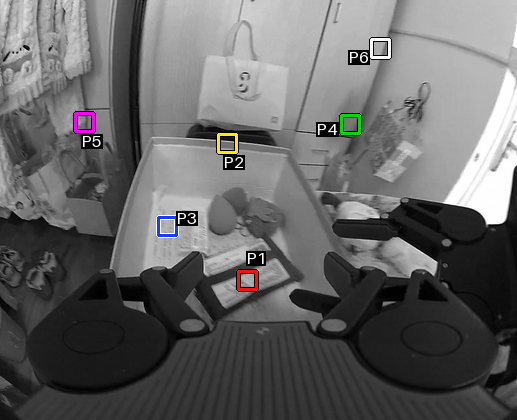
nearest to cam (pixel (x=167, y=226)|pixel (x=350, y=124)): pixel (x=167, y=226)
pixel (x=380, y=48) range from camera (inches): 34.9
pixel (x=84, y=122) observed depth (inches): 33.9
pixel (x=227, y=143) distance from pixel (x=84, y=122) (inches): 38.3
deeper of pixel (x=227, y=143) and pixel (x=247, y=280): pixel (x=227, y=143)
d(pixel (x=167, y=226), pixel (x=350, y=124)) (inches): 43.7
